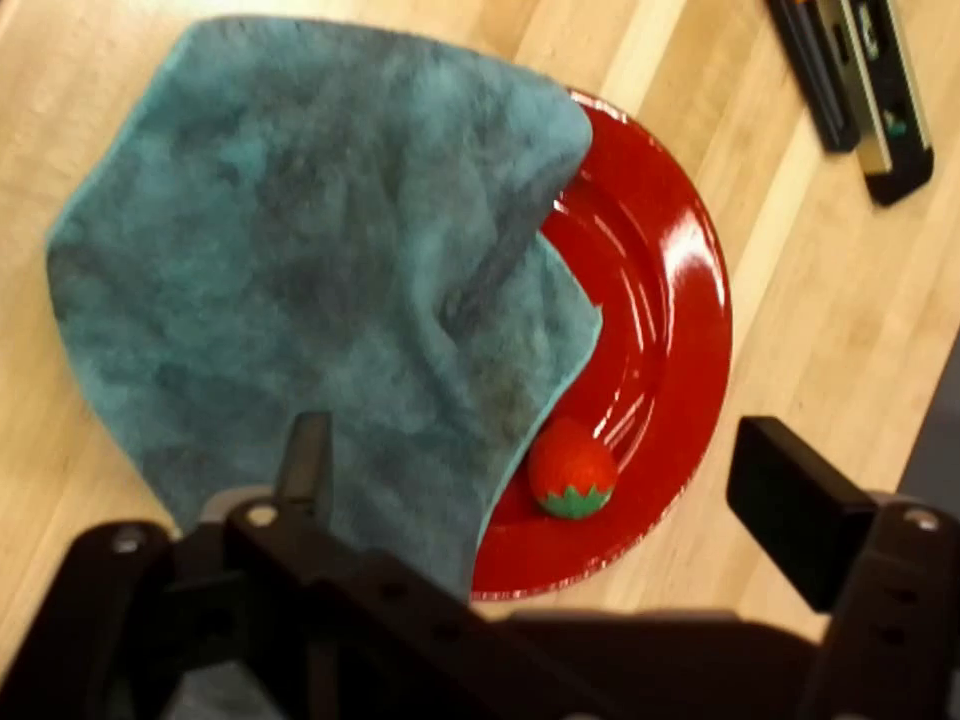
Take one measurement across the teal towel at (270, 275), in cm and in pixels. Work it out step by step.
Real size: about 26.0 cm
Edges: (55, 226), (591, 350)
Size in the image = sqrt((591 - 55)^2 + (350 - 226)^2) = 550 px
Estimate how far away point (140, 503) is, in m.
0.326
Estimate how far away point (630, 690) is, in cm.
8.3
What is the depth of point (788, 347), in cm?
45.0
